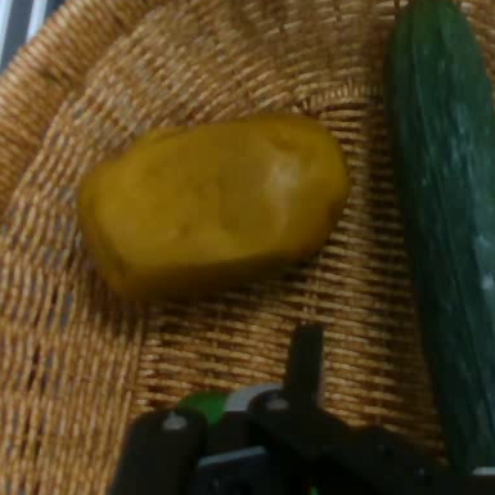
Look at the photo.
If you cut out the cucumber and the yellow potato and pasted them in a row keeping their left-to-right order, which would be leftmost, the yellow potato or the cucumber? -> the yellow potato
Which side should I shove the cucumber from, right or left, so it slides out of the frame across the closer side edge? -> left
